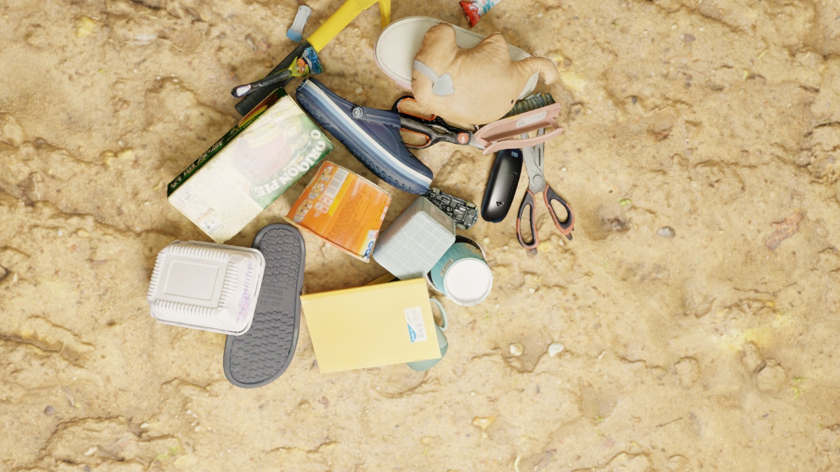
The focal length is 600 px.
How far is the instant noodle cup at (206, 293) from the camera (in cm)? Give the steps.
Opposite edges: (151, 276), (259, 294)
True span ≈ 16.7 cm
Apparent span = √((259 - 151)² + (294 - 276)²) = 109 px
Depth = focal length · true span / apparent span = 600 · 16.7 / 109 = 91.9 cm
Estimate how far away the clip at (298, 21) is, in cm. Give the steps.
Opposite edges: (305, 5), (292, 40)
True span ≈ 5.9 cm
Apparent span = √((305 - 292)² + (40 - 5)²) = 37 px
Depth = focal length · true span / apparent span = 600 · 5.9 / 37 = 95.7 cm
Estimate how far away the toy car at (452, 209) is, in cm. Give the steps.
Opposite edges: (430, 188), (472, 226)
True span ≈ 9.5 cm
Apparent span = √((472 - 430)² + (226 - 188)²) = 57 px
Depth = focal length · true span / apparent span = 600 · 9.5 / 57 = 100.0 cm
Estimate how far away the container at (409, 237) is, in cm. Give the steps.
Opposite edges: (440, 209), (387, 271)
True span ≈ 13.1 cm
Apparent span = √((440 - 387)² + (271 - 209)²) = 82 px
Depth = focal length · true span / apparent span = 600 · 13.1 / 82 = 95.9 cm
